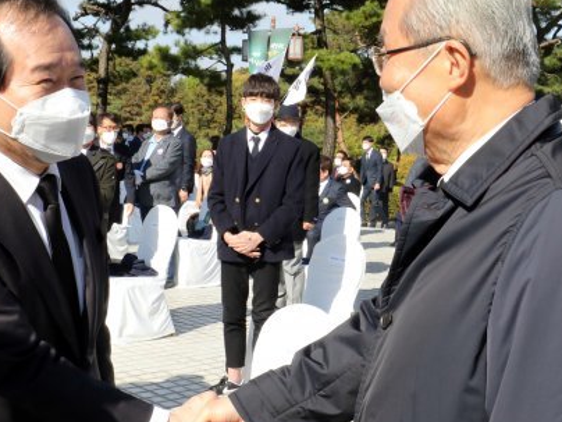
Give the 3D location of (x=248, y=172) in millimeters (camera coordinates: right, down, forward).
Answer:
(-218, -258, 5369)

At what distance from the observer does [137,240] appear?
41.3ft

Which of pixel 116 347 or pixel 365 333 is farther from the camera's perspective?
pixel 116 347

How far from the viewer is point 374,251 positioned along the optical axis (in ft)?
46.0

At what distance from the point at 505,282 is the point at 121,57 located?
89.0 ft

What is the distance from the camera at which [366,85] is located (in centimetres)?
2694

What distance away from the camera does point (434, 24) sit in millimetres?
1503

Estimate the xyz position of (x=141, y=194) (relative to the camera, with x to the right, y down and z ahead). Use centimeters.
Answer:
(-175, -21, 1004)

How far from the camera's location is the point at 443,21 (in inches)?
58.7

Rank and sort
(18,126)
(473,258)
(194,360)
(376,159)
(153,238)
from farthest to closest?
(376,159), (153,238), (194,360), (18,126), (473,258)

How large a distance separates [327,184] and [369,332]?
31.0 feet

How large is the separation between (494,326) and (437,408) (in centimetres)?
18

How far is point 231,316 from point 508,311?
4078mm

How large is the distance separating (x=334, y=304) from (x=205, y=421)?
10.6ft

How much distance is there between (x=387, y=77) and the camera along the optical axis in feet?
5.56

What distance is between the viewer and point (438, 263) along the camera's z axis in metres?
1.36

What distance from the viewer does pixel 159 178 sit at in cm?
973

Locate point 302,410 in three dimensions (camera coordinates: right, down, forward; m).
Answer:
(0.05, 0.50, 2.02)

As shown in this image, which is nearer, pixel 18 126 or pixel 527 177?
pixel 527 177

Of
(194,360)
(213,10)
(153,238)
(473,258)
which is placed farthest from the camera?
(213,10)

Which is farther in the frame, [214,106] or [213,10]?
[214,106]

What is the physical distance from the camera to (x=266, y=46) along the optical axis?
54.8 ft

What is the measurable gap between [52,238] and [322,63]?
20317mm
